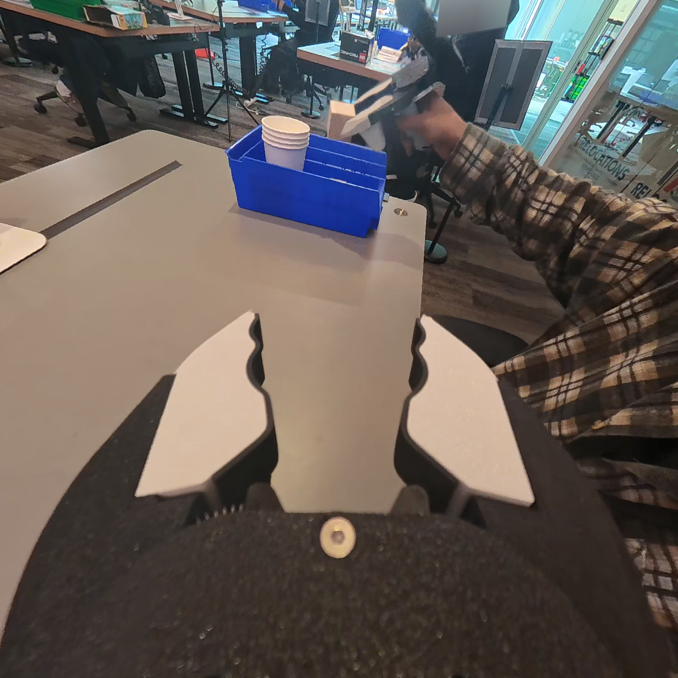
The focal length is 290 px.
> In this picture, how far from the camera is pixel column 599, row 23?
About 127.7 inches from the camera.
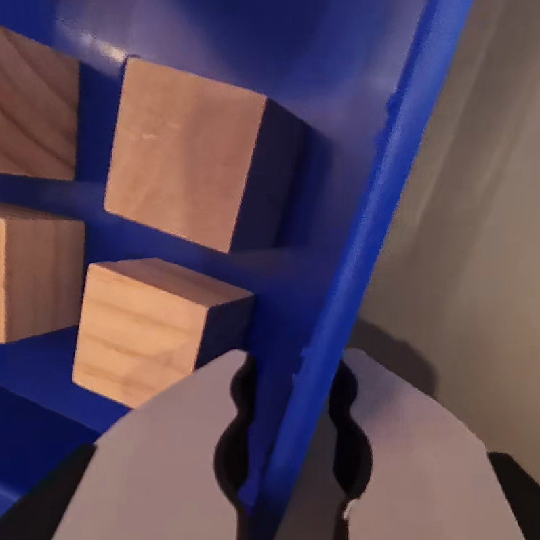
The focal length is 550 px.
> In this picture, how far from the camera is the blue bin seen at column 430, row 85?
About 3.3 inches from the camera.
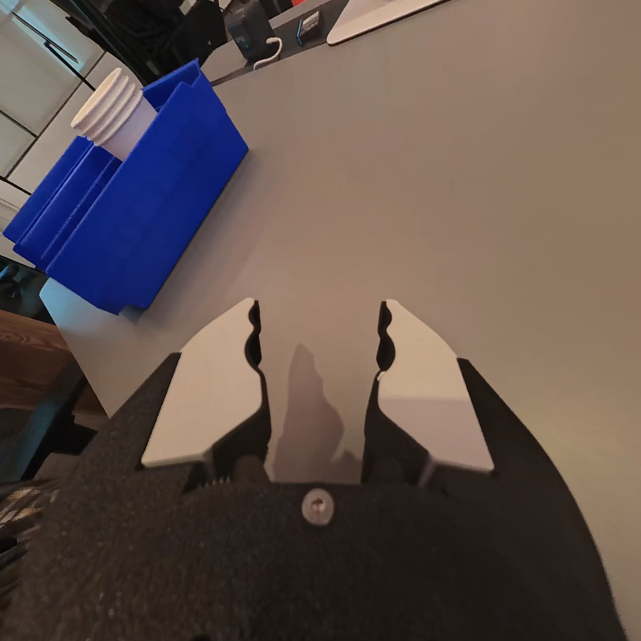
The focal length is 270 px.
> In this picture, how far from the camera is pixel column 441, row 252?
About 7.2 inches from the camera.
